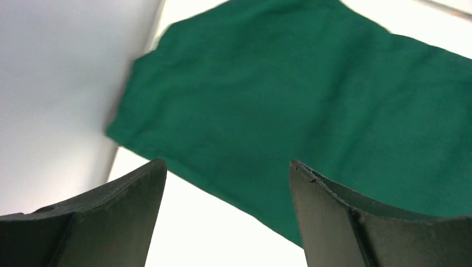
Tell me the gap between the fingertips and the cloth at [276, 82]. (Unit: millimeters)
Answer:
200 mm
